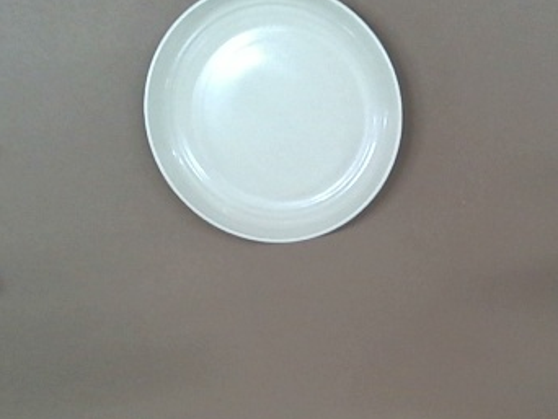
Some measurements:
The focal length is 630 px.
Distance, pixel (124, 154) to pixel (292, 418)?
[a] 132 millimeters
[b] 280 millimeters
[b]
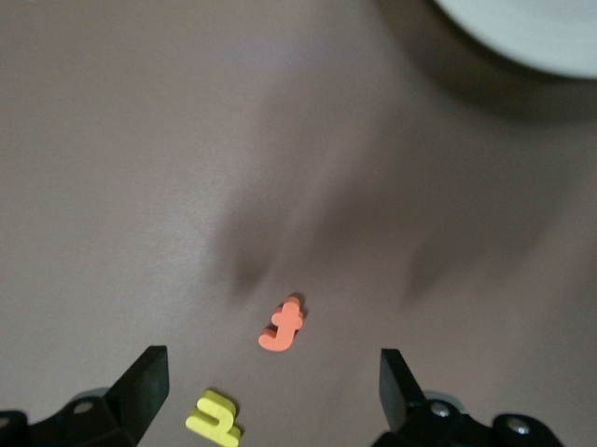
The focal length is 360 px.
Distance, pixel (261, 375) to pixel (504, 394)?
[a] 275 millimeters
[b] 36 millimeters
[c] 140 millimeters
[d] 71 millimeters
[c]
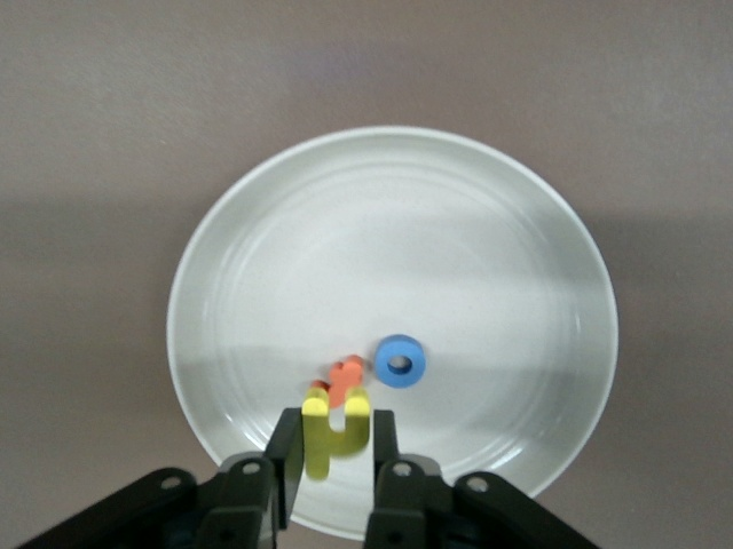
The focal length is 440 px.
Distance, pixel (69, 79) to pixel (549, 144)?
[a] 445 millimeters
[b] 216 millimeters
[b]
